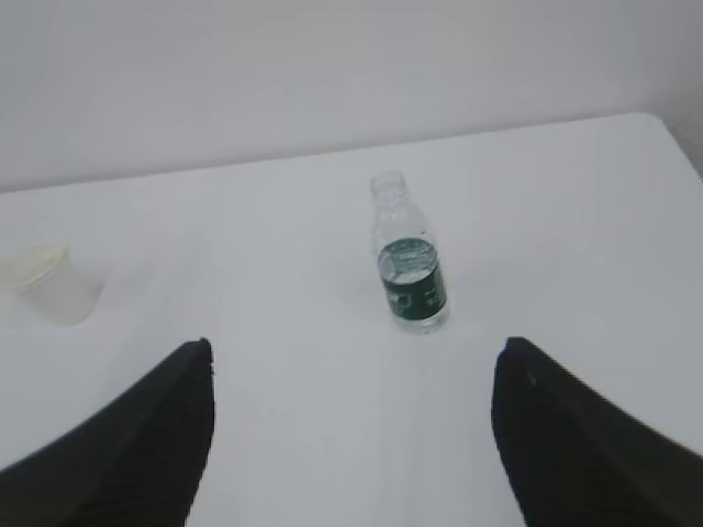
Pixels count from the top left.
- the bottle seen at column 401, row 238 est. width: 2.1 inches
